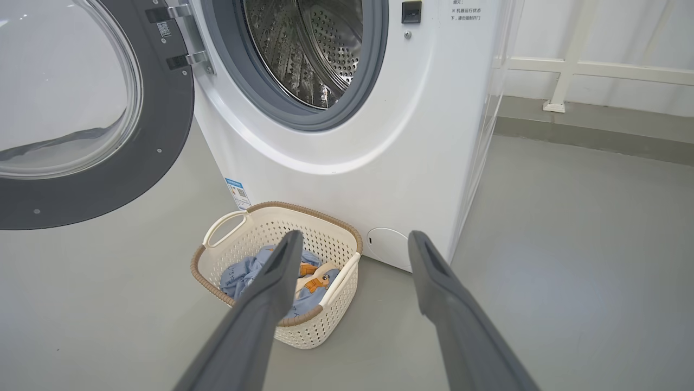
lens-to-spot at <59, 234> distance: 769 millimeters
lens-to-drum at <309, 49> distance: 639 millimeters
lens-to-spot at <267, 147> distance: 543 millimeters
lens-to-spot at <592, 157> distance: 836 millimeters
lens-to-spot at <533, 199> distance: 706 millimeters
